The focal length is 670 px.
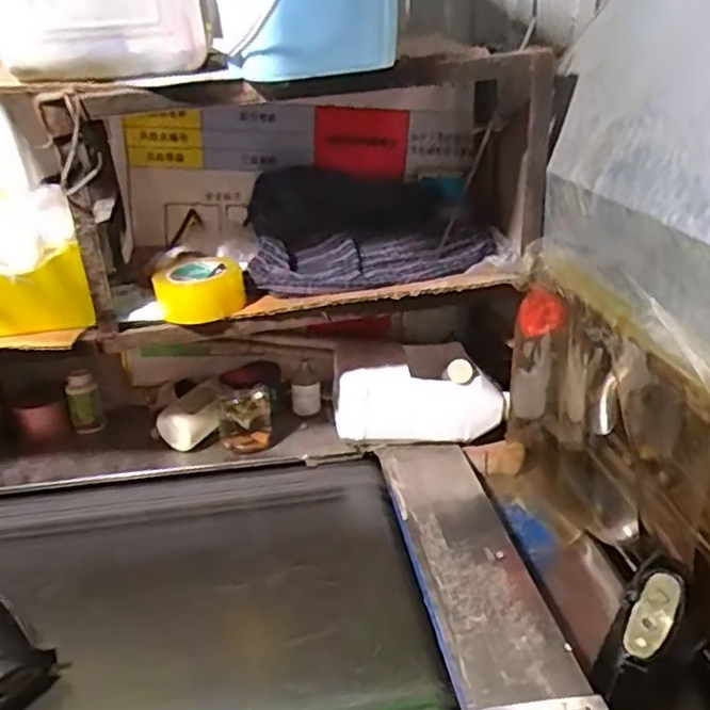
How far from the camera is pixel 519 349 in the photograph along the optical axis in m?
1.031

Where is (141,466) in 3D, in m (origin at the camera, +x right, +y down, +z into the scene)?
(-0.330, 0.172, 1.038)

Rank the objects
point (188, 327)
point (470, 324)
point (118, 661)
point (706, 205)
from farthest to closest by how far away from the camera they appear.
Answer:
1. point (470, 324)
2. point (188, 327)
3. point (118, 661)
4. point (706, 205)

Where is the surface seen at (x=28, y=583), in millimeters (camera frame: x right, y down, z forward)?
(-415, 290, 854)

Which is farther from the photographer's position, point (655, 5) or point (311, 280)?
point (311, 280)

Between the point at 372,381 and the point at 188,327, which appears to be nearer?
the point at 188,327

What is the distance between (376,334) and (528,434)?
1.014ft

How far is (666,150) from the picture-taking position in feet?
2.211

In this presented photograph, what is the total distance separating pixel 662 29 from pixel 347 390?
0.617 metres

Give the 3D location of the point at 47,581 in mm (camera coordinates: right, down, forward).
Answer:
(-392, 289, 858)

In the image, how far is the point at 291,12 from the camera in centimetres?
70.1

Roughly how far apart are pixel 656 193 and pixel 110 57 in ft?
1.997

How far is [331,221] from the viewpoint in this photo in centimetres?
106.9

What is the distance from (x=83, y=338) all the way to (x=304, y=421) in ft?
1.394

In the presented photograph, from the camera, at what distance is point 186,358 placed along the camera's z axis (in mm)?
1164

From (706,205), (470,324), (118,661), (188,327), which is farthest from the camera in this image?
(470,324)

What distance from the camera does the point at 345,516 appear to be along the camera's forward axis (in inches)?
37.55

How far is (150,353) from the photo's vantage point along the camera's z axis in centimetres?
116.0

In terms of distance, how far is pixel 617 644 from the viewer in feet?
2.269

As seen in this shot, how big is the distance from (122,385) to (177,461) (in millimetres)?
235

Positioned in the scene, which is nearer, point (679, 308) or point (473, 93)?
point (679, 308)

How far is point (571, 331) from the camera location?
887 mm

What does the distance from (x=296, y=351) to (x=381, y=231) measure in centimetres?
24.8
